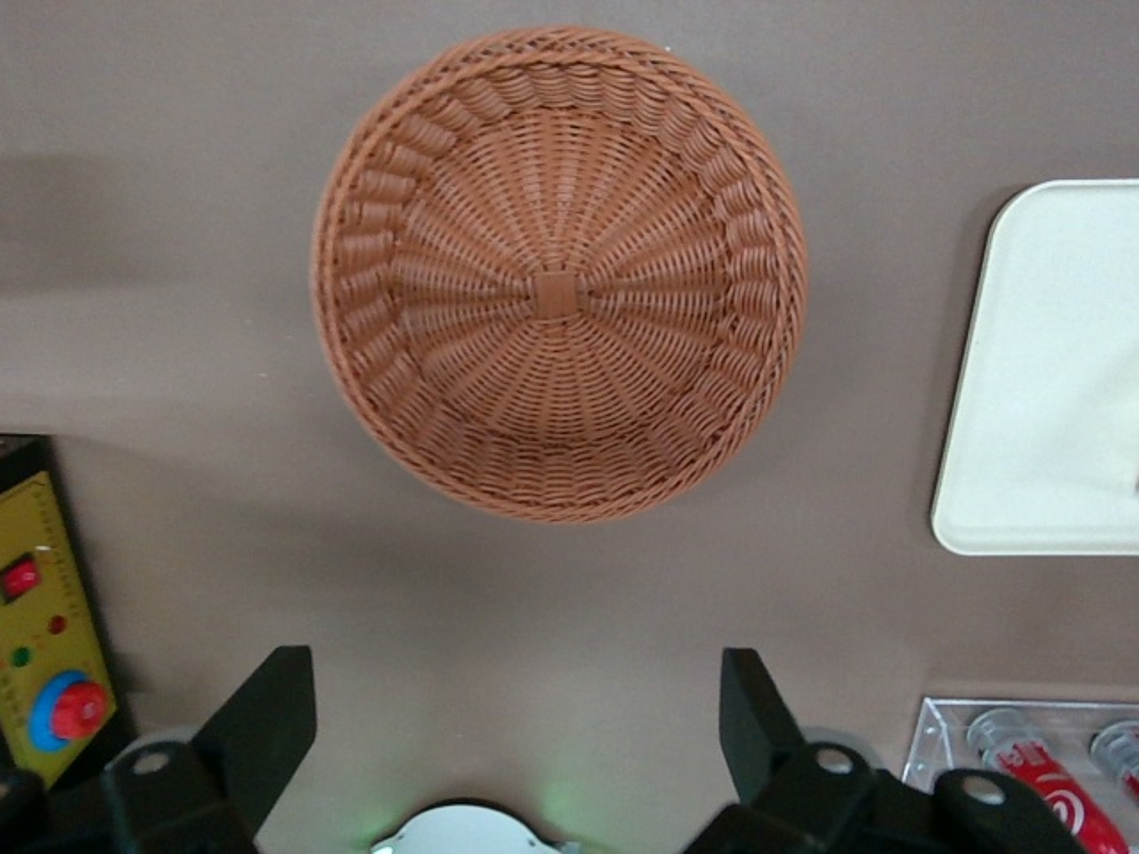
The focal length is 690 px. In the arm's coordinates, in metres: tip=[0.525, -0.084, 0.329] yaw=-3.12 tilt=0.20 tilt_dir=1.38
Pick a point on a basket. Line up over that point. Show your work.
Basket: at (559, 257)
Where the gripper would land: (573, 344)
Error right in the image: about -0.009 m
Error up in the image: about 0.057 m
Image right, in the arm's axes = (cos(yaw), sin(yaw)) = (cos(-3.12), sin(-3.12)) = (-1.000, -0.022)
Image up, in the arm's axes = (-sin(yaw), cos(yaw)) = (0.022, -1.000)
Move = error right * image right + error up * image up = -0.009 * (-1.000, -0.022) + 0.057 * (0.022, -1.000) = (0.010, -0.057) m
Target = tip + move = (0.525, -0.084) + (0.010, -0.057) = (0.535, -0.141) m
Distance to move = sqrt(0.010^2 + (-0.057)^2) = 0.058 m
Lined up already (within 0.02 m)? 0.058 >= 0.02, so no
